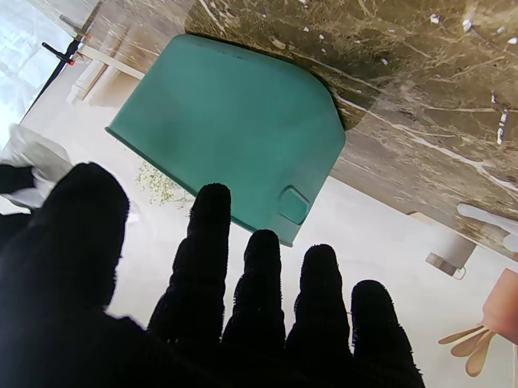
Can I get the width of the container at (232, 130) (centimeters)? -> 14.3
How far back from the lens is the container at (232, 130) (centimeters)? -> 25.6
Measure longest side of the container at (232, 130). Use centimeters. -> 23.3
